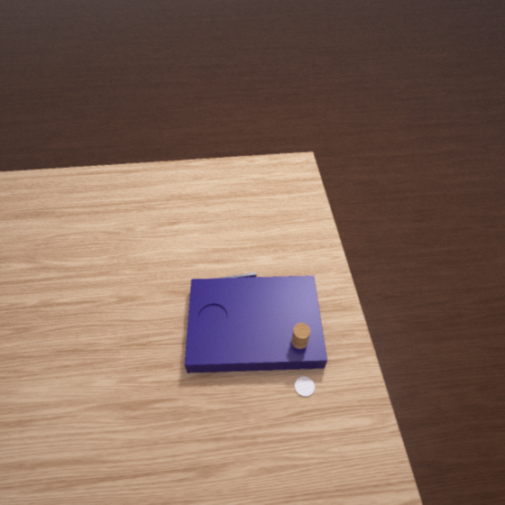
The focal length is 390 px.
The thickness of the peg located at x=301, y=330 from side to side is 0.8 in.
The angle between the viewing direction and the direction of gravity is 38 degrees.
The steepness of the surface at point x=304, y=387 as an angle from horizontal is 0 degrees.
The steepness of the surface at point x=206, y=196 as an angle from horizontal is 0 degrees.
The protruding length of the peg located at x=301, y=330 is 1.2 in.
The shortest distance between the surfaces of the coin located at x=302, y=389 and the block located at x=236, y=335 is 0.4 in.
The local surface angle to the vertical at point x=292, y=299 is 90 degrees.
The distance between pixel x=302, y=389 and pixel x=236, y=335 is 4.3 in.
